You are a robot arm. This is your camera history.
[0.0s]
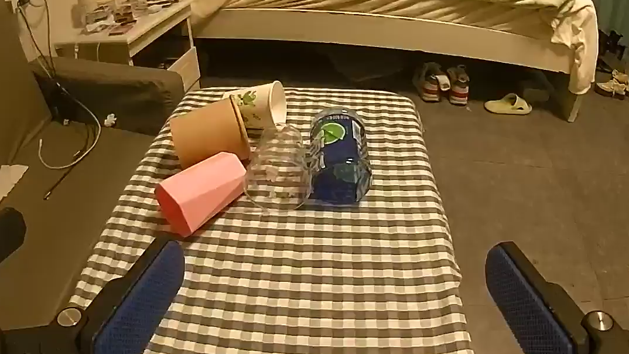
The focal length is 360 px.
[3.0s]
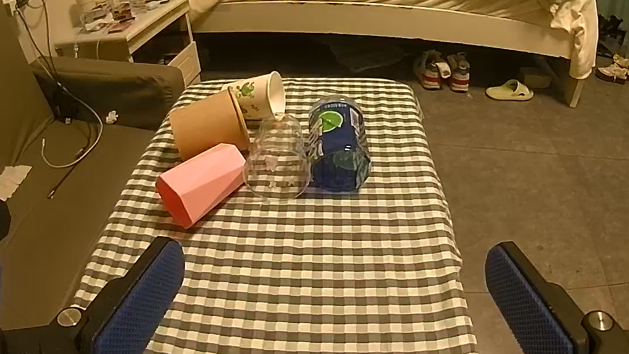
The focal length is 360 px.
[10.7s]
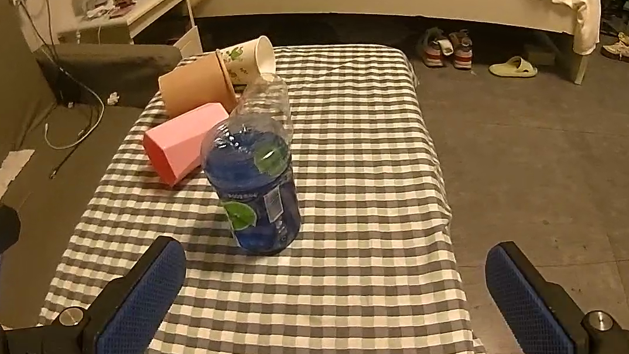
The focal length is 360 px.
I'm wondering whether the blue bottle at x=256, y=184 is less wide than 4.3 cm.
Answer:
no
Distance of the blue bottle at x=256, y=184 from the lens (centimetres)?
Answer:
26.2 cm
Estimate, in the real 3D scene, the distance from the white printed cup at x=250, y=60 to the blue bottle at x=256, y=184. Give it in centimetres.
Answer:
26.6 cm
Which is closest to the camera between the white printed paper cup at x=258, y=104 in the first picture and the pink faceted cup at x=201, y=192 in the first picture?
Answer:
the pink faceted cup
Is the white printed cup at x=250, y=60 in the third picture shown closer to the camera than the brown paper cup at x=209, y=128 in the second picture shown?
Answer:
no
